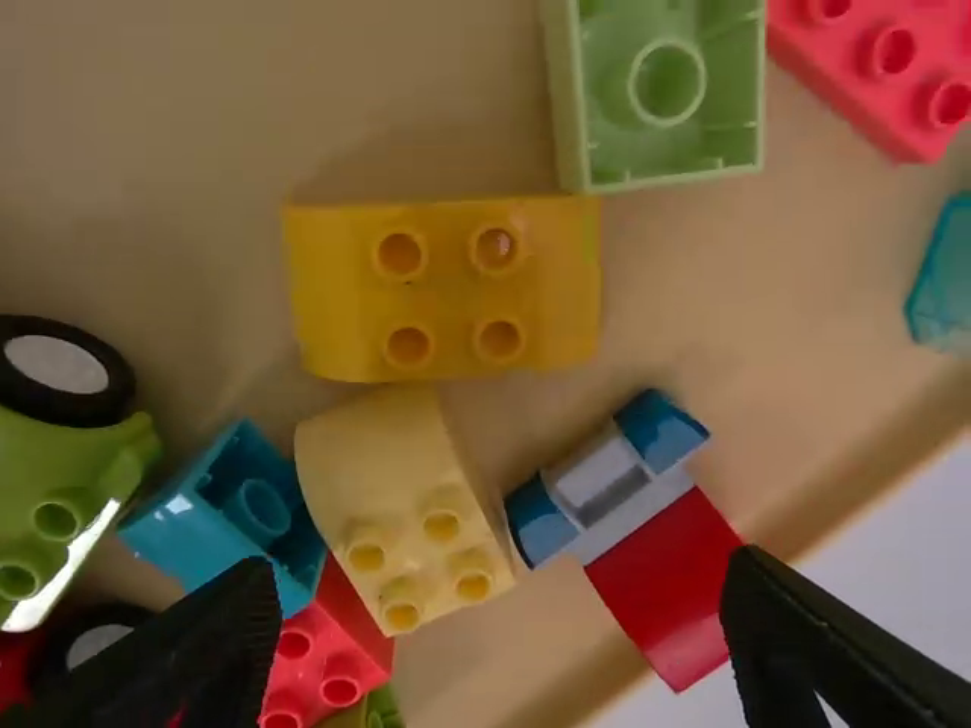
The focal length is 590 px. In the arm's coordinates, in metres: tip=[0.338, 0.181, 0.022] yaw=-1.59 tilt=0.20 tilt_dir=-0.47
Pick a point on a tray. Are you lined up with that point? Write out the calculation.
Tray: at (138, 137)
Spot straight below the gripper: (486, 486)
Offset right in the image ≈ -0.066 m
Offset up in the image ≈ 0.072 m
Image right, in the arm's axes = (cos(yaw), sin(yaw)) = (cos(-1.59), sin(-1.59)) = (-0.019, -1.000)
Image up, in the arm's axes = (-sin(yaw), cos(yaw)) = (1.000, -0.019)
Move = offset right × image right + offset up × image up = -0.066 × (-0.019, -1.000) + 0.072 × (1.000, -0.019) = (0.073, 0.065) m
Target = tip + move = (0.338, 0.181) + (0.073, 0.065) = (0.411, 0.246) m
Length of the move = √(0.073² + 0.065²) = 0.098 m
Lined up (within 0.02 m)? 0.098 ≥ 0.02, so no
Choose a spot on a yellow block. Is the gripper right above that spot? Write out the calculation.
Yellow block: at (442, 290)
Spot straight below the gripper: (486, 486)
Offset right in the image ≈ -0.008 m
Offset up in the image ≈ 0.044 m
Image right, in the arm's axes = (cos(yaw), sin(yaw)) = (cos(-1.59), sin(-1.59)) = (-0.019, -1.000)
Image up, in the arm's axes = (-sin(yaw), cos(yaw)) = (1.000, -0.019)
Move = offset right × image right + offset up × image up = -0.008 × (-0.019, -1.000) + 0.044 × (1.000, -0.019) = (0.044, 0.007) m
Target = tip + move = (0.338, 0.181) + (0.044, 0.007) = (0.382, 0.188) m
Length of the move = √(0.044² + 0.007²) = 0.045 m
Lined up (within 0.02 m)? 0.045 ≥ 0.02, so no
